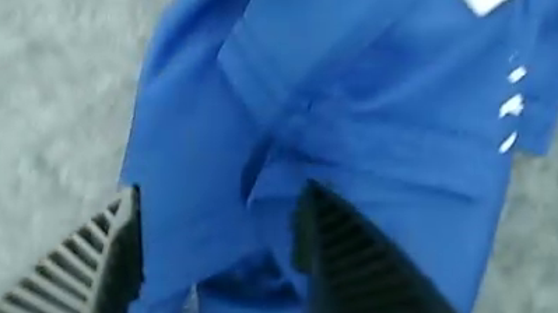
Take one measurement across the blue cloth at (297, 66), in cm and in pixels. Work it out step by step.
Real span ~ 13.1 cm
Opposite edges: (163, 20), (539, 151)
Span in pixels = sqrt((539 - 163)**2 + (151 - 20)**2) = 398 px
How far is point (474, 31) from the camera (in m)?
0.182
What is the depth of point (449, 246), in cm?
18.5
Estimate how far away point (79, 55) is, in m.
0.254
